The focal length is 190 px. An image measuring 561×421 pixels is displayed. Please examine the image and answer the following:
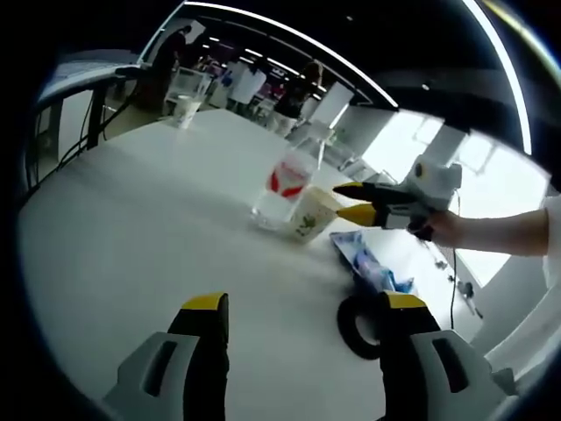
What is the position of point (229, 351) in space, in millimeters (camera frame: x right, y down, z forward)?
(-59, 116, 120)

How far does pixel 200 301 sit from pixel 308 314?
153 mm

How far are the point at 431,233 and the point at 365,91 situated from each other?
5.586 m

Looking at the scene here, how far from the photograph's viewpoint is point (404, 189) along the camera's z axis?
267mm

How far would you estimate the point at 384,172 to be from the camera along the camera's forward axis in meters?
2.268

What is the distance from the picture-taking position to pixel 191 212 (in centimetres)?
22.1

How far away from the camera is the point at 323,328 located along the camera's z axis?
195 mm

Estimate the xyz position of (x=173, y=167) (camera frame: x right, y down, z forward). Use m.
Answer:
(-0.217, -0.086, 0.266)

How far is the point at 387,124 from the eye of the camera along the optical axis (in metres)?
3.804

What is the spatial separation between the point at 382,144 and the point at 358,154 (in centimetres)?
77.1

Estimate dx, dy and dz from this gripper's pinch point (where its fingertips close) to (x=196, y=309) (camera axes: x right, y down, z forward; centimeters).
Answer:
(-5.0, -0.2, -4.7)

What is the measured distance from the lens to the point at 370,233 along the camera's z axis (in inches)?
22.52

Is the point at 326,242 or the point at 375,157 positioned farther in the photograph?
the point at 375,157

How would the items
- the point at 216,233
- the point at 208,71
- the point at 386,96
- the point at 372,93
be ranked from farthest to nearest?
the point at 372,93 > the point at 386,96 > the point at 208,71 > the point at 216,233

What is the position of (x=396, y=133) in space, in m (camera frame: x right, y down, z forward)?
(2.233, -1.854, 3.474)

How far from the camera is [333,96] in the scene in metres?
4.738

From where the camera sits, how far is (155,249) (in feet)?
0.491

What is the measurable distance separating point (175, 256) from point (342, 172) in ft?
6.084

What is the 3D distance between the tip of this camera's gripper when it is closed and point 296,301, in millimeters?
101

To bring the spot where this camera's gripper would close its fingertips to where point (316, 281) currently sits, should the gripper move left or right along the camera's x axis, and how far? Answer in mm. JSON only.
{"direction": "right", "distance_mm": 31}

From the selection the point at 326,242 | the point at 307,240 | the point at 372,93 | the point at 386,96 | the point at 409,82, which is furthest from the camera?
the point at 372,93

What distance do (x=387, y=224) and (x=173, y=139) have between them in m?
0.460

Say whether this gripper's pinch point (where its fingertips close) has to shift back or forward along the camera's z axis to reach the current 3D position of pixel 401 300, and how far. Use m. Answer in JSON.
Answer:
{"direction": "back", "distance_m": 0.040}

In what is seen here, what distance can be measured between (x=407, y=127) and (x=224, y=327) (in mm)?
4455

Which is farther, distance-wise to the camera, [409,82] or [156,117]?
[409,82]

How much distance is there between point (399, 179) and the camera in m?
3.103
